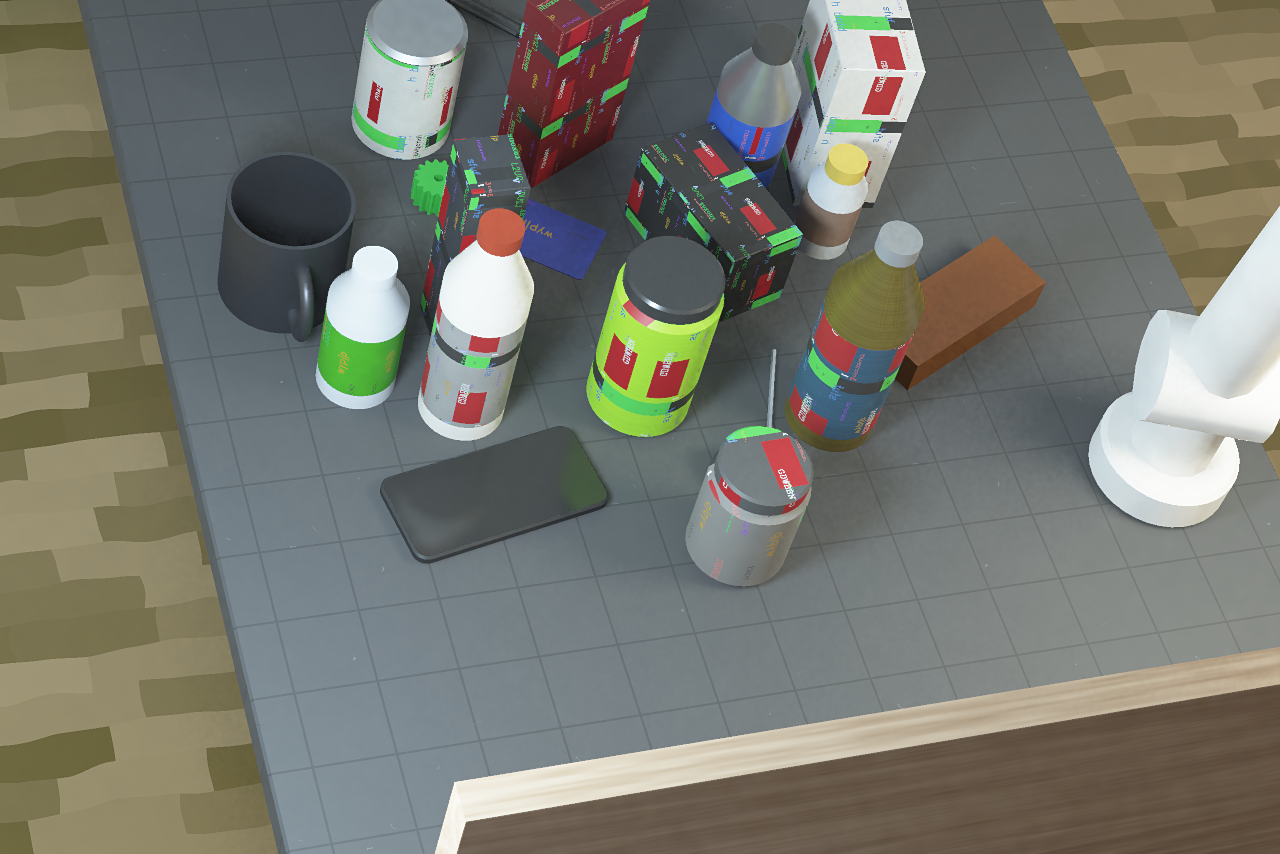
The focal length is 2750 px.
- Teleop here, how wide is the bottle near (858, 343) so I can set the jaws? Tell me briefly.
- The width of the bottle near (858, 343) is 0.06 m.
- What does the phone near (493, 494) measure lengthwise? Tell me briefly.
- The longest side of the phone near (493, 494) is approximately 0.15 m.
- What distance separates the block near (968, 307) from the camera? Tell me briefly.
- The z-distance from the camera to the block near (968, 307) is 2.04 m.
- The bottle near (858, 343) — depth? Tell me briefly.
- Measured from the camera, the bottle near (858, 343) is 1.87 m away.
